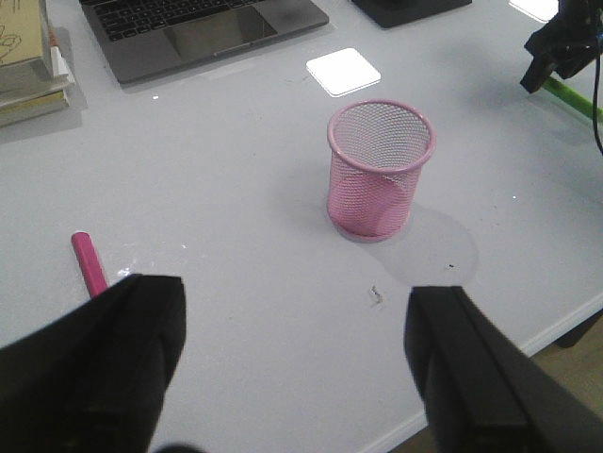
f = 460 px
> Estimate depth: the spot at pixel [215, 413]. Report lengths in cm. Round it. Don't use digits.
thirty-four centimetres
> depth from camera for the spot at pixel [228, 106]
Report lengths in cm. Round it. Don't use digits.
fifty-five centimetres
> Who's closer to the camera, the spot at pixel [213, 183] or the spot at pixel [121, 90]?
the spot at pixel [213, 183]
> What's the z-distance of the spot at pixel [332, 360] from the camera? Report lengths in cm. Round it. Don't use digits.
thirty-six centimetres
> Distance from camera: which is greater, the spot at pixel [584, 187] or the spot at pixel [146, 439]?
the spot at pixel [584, 187]
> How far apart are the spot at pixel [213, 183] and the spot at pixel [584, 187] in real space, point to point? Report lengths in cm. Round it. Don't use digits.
thirty-eight centimetres
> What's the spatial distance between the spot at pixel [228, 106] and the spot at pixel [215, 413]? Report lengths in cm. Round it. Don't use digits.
thirty-four centimetres
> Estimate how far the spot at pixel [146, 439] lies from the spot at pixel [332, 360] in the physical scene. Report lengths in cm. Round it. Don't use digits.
twenty-nine centimetres
